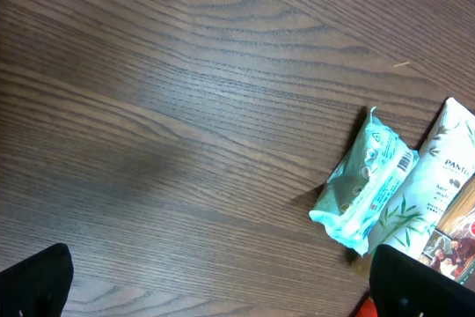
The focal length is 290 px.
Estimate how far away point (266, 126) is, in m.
0.261
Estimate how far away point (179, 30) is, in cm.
22.6
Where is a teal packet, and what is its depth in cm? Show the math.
Pixel: (378, 162)
Edges: (334, 238), (394, 132)
Apparent size = √((394 - 334)² + (238 - 132)²) = 122 px
Real size ≈ 11.7 cm
Depth = focal length × real size / apparent size = 290 × 11.7 / 122 = 27.8 cm
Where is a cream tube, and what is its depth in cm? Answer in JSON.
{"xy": [458, 146], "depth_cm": 28.7}
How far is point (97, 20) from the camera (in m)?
0.212
